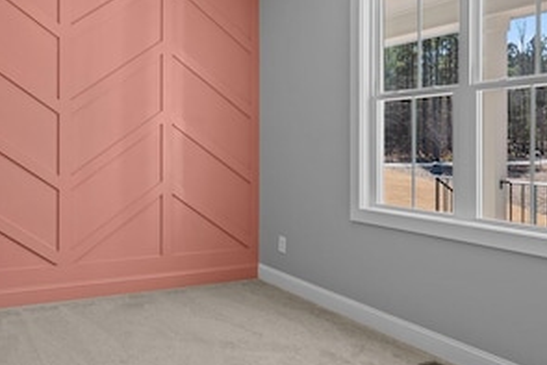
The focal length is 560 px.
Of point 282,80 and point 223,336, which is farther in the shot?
point 282,80

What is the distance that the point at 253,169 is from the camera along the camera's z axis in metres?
4.96

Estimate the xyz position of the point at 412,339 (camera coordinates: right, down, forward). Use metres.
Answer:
(0.76, 0.90, 3.59)

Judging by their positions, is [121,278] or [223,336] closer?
[223,336]

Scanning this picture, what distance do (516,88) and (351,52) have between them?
1.14m

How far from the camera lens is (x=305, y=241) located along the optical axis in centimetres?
449

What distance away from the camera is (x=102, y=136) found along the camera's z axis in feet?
13.6

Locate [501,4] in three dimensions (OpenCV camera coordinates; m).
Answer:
(1.25, -1.02, 3.43)

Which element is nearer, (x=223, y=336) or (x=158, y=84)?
(x=223, y=336)

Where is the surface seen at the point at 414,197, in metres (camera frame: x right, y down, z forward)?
(0.85, 0.08, 3.84)

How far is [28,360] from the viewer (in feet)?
9.58

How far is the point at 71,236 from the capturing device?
13.2ft

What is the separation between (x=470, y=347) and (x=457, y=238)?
566 mm

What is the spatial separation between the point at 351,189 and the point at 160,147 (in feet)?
5.00

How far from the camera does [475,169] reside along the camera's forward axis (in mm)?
3300

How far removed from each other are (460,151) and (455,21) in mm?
775

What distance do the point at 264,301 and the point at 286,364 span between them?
1185 millimetres

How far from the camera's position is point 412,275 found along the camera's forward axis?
3617mm

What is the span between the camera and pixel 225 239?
485 centimetres

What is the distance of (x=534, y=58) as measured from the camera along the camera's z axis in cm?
308

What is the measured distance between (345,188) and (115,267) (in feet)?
6.02
